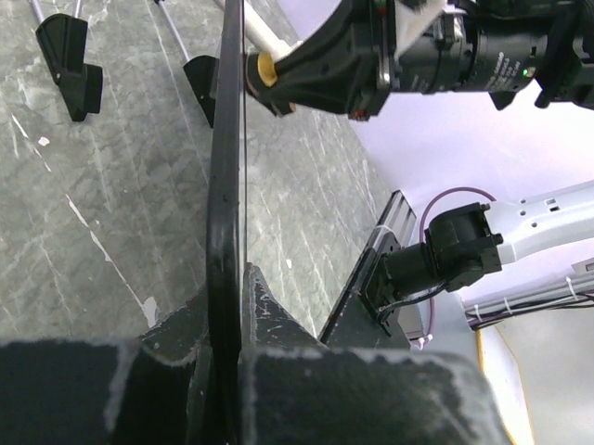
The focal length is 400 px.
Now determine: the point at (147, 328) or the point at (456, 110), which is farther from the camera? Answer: The point at (456, 110)
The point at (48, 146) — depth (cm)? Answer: Around 24.1 cm
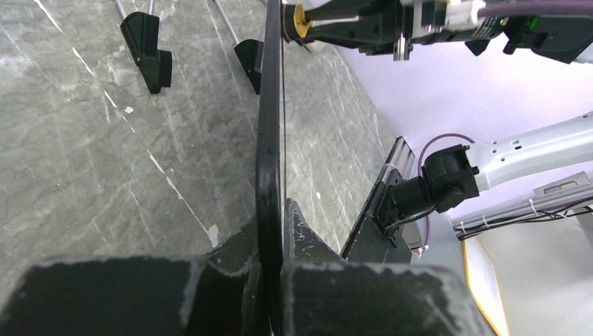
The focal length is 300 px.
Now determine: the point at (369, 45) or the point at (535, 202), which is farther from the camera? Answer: The point at (535, 202)
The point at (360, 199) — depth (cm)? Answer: Around 49.0 cm
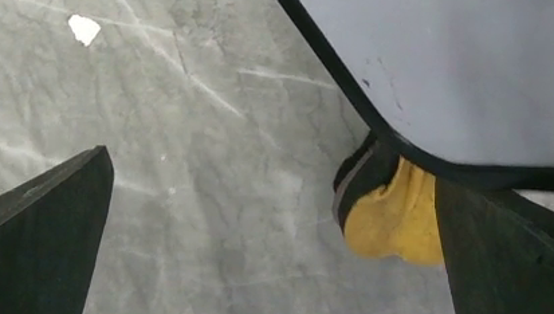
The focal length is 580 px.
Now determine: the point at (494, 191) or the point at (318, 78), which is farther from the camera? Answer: The point at (318, 78)
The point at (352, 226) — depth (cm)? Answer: Around 16.8 cm
